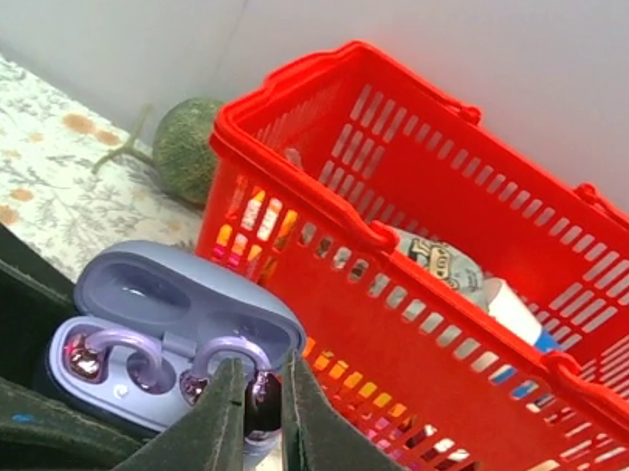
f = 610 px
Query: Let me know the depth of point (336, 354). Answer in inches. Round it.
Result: Around 20 inches
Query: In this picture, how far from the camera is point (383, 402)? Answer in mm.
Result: Around 513 millimetres
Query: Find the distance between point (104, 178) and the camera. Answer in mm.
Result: Around 703 millimetres
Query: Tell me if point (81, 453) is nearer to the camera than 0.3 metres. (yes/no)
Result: Yes
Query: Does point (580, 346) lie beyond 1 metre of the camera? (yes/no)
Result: No
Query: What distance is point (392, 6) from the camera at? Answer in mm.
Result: Around 659 millimetres
